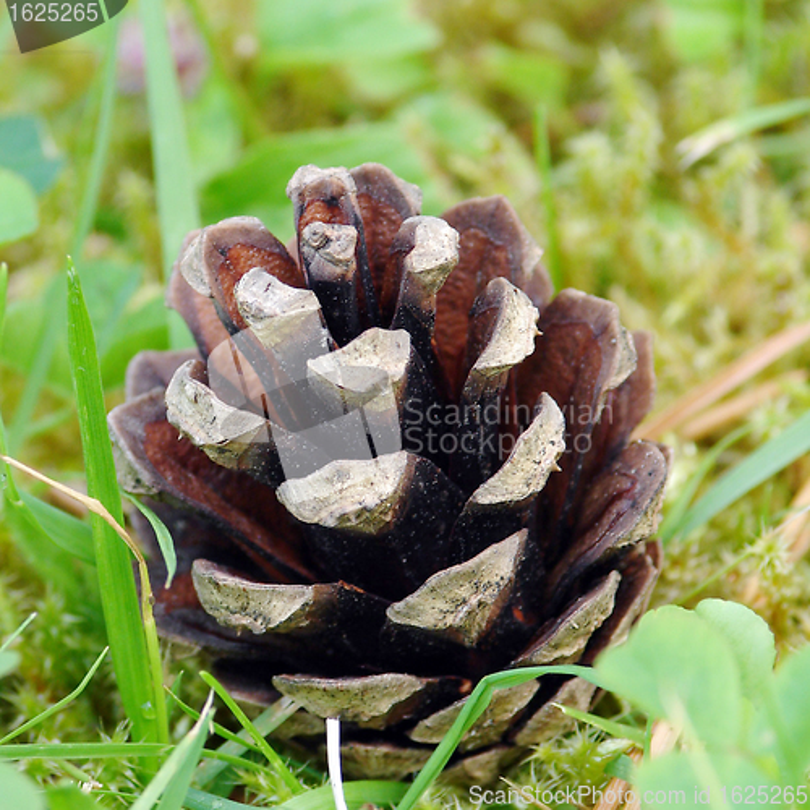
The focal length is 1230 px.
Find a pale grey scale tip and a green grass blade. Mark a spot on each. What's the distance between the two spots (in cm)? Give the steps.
Pale grey scale tip: pixel (357, 695), depth ≈ 9.5 cm
Green grass blade: pixel (107, 538), depth ≈ 9.8 cm
Offset across the image ≈ 2.3 cm
Depth offset = 9.8 - 9.5 = 0.3 cm
Straight-line distance = √(offset across the image² + depth offset²) = √(2.3² + 0.3²) = 2.3 cm
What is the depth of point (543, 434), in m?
0.095
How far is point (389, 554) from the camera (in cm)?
9.8
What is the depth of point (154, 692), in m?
0.097
